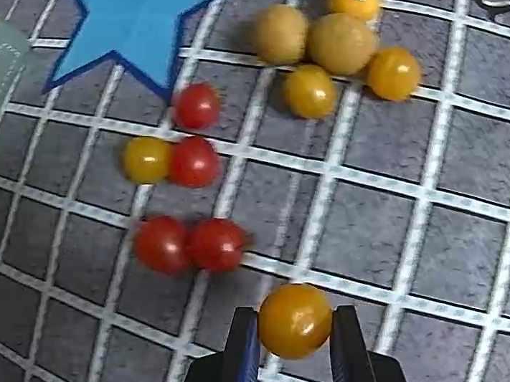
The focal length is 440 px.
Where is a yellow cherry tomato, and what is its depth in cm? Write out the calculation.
Pixel: (145, 156)
Opposite edges: (146, 136), (146, 183)
Size in the image = 183 − 136 = 47 px
Physical size ≈ 2.0 cm
Depth = focal length × physical size ÷ size in the image = 440 × 2.0 ÷ 47 = 18.7 cm
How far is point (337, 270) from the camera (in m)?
0.169
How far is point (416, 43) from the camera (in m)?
0.181
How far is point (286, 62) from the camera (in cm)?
17.7
